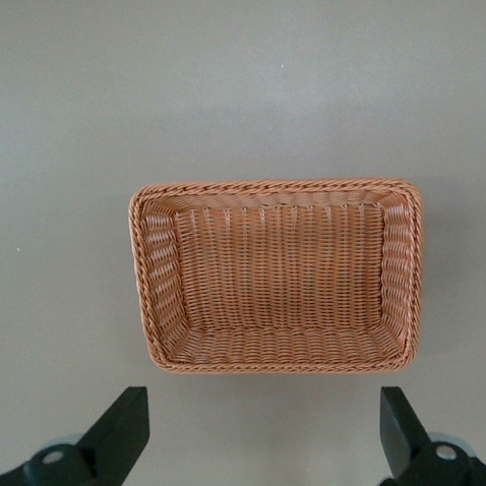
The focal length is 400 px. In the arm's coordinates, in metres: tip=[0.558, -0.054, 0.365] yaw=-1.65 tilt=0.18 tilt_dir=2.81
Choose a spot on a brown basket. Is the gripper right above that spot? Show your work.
Brown basket: pixel (266, 186)
Spot straight below the gripper: (294, 221)
Gap right in the image ~ -0.029 m
Gap up in the image ~ 0.051 m
Image right, in the arm's axes = (cos(yaw), sin(yaw)) = (cos(-1.65), sin(-1.65)) = (-0.079, -0.997)
Image up, in the arm's axes = (-sin(yaw), cos(yaw)) = (0.997, -0.079)
Move = gap right * image right + gap up * image up = -0.029 * (-0.079, -0.997) + 0.051 * (0.997, -0.079) = (0.053, 0.025) m
Target = tip + move = (0.558, -0.054) + (0.053, 0.025) = (0.611, -0.029) m
Distance to move = sqrt(0.053**2 + 0.025**2) = 0.059 m
Lined up (within 0.02 m)? 0.059 >= 0.02, so no
